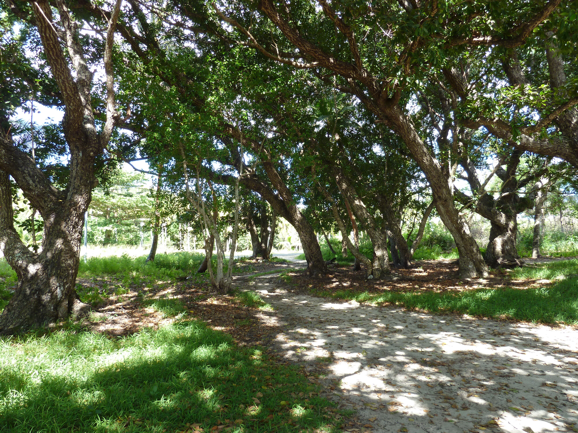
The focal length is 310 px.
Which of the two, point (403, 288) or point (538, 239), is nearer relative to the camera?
point (403, 288)

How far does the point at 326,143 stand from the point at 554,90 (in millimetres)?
5694

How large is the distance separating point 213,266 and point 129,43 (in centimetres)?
813

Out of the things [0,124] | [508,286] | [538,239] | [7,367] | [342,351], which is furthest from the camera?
[538,239]

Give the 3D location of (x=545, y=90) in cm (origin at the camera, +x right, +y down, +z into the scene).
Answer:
(492, -243, 596)

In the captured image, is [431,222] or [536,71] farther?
[431,222]

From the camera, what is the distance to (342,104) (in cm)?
993

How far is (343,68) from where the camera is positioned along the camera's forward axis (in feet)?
22.9

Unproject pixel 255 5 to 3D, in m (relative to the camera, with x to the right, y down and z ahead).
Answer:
(-0.69, -4.41, 6.47)

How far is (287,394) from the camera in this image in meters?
3.33

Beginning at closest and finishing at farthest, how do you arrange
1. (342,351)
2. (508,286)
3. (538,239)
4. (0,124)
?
(342,351) → (0,124) → (508,286) → (538,239)

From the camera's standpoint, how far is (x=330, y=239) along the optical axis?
81.4 ft

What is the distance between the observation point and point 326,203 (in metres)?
12.6

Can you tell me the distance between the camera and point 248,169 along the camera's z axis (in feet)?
35.7

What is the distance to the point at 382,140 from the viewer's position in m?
11.0

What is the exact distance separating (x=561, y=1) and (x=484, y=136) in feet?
17.2

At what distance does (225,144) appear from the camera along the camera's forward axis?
9.18 meters

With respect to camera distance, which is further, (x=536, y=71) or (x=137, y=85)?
(x=536, y=71)

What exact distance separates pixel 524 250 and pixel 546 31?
14.4 m

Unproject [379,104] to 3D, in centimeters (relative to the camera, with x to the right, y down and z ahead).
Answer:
(216, -267, 739)

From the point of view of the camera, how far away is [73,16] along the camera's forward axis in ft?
23.3

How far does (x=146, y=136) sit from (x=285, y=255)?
18481mm

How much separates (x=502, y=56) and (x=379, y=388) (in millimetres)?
6814
